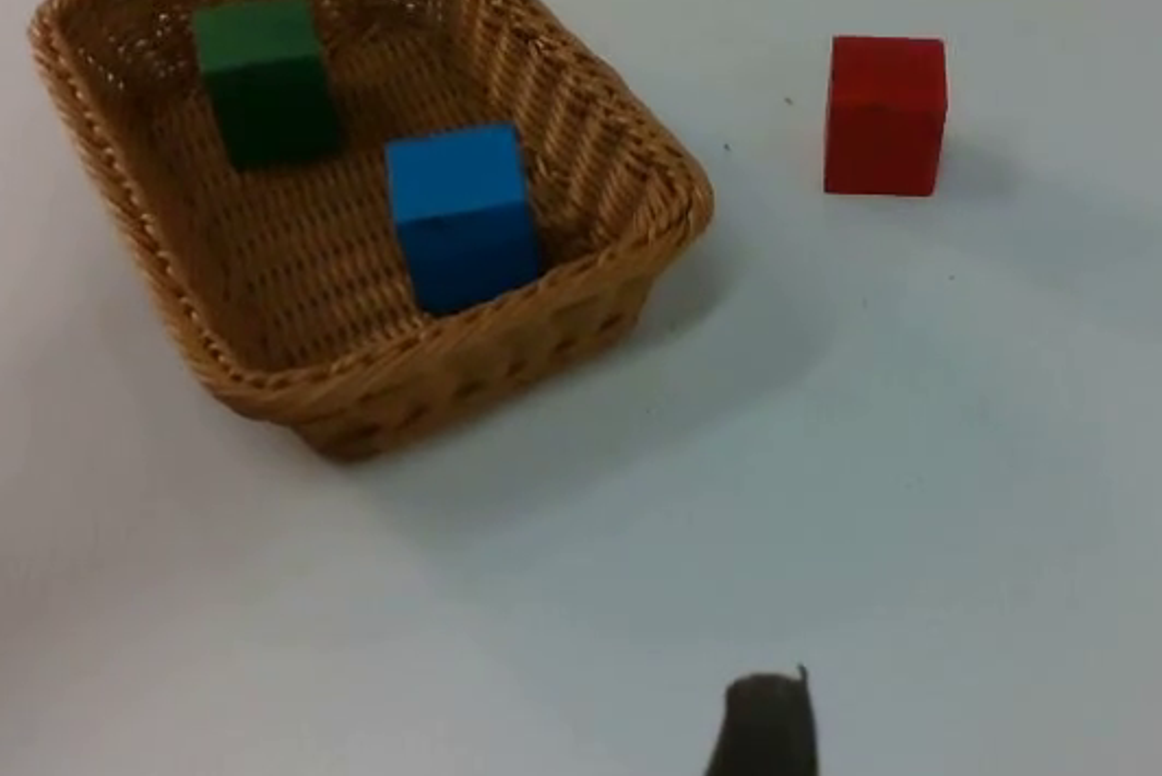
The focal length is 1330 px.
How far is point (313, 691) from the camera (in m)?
0.43
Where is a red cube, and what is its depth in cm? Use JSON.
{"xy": [883, 112], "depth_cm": 55.6}
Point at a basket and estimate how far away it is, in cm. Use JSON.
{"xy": [658, 195], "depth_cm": 50.8}
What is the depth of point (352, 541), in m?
0.47
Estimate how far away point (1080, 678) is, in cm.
43.2
